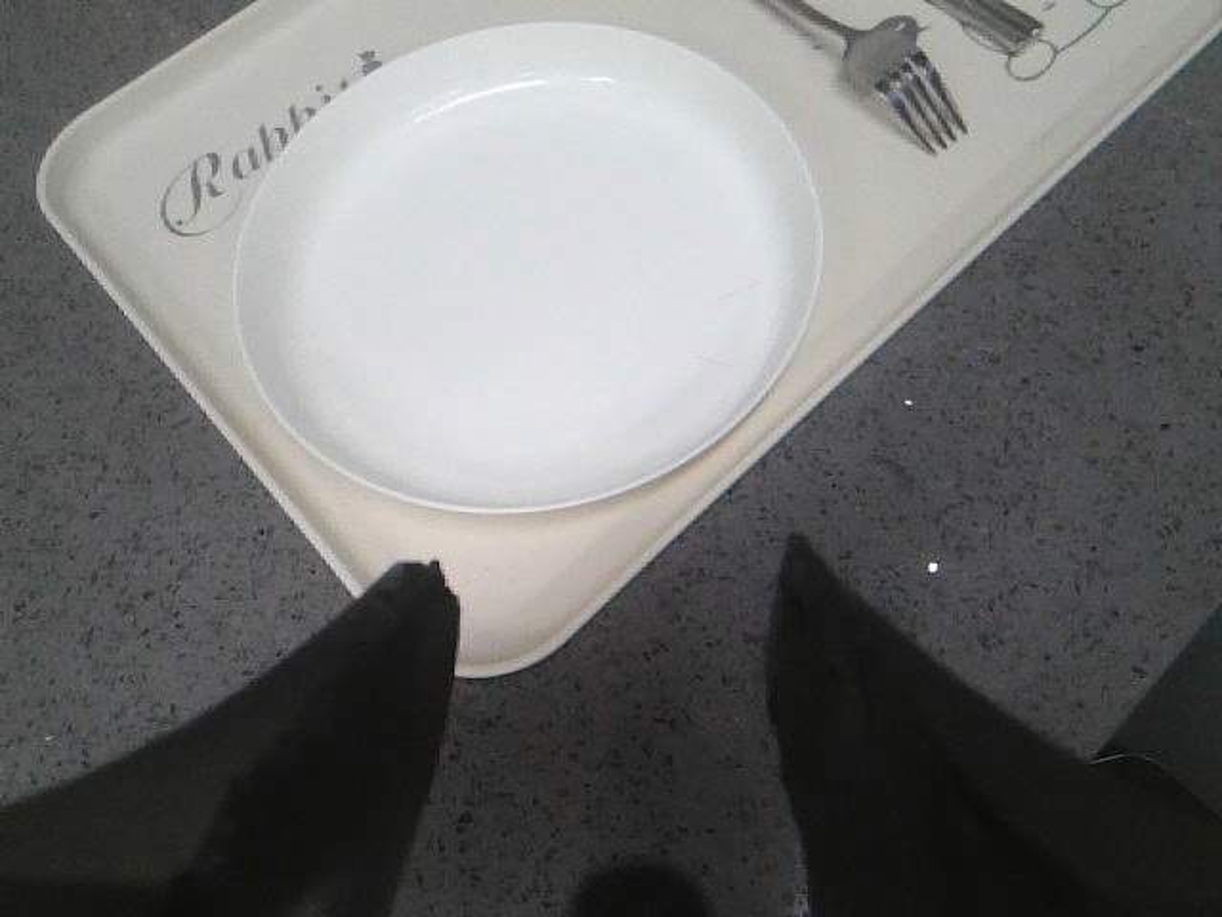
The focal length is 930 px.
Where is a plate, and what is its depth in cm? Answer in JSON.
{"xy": [527, 276], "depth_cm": 30.8}
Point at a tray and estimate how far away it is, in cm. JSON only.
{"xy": [146, 182], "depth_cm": 34.4}
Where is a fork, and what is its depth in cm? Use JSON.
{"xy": [884, 62], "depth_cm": 32.7}
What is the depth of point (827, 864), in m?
0.100
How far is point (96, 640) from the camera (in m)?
0.270
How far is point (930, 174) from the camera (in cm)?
31.5
